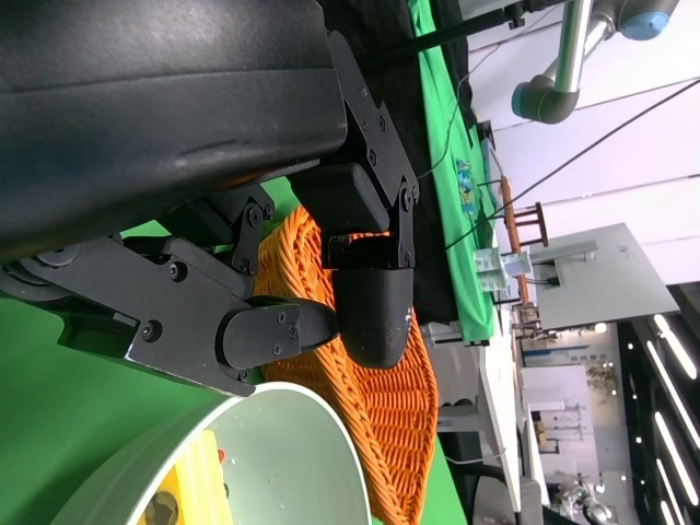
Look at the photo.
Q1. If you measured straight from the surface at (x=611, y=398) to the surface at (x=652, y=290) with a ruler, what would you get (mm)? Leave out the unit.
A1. 4347

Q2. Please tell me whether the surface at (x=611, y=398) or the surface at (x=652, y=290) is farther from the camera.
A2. surface at (x=611, y=398)

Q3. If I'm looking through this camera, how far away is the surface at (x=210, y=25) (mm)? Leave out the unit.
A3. 65

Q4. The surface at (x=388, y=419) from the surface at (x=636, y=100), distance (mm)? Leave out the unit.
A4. 1721

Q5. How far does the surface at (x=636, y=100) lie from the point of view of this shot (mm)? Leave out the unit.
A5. 1605

